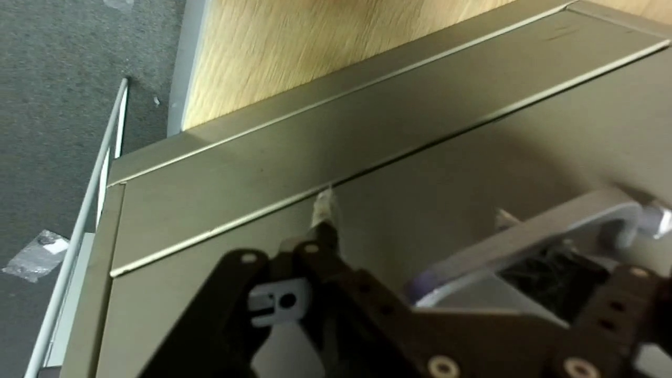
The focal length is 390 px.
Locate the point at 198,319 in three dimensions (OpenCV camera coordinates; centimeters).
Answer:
(-3.2, 3.0, 8.8)

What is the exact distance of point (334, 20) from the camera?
294mm

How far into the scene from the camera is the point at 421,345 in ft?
0.242

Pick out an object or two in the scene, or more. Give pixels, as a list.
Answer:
- pale curved handle [525,247]
- pale rail [78,235]

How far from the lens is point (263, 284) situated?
0.108 m

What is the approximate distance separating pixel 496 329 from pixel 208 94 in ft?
0.894

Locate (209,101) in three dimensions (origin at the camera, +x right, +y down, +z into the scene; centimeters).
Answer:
(-10.1, -7.0, 30.2)

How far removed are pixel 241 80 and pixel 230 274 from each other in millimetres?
225

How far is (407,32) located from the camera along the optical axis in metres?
0.316

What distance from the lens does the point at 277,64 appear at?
0.297 m

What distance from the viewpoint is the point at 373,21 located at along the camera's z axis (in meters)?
0.303

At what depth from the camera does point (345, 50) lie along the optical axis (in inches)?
12.22

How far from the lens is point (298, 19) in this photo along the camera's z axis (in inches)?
11.21
